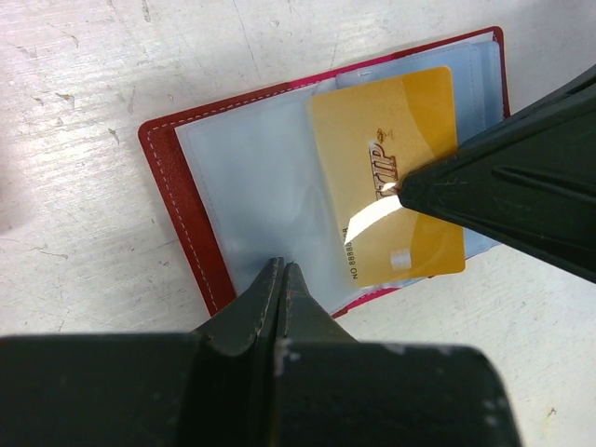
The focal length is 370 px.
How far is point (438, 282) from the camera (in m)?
0.188
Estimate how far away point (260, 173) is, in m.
0.142
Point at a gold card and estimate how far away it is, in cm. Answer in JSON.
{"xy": [379, 129], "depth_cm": 14.3}
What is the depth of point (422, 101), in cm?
13.7
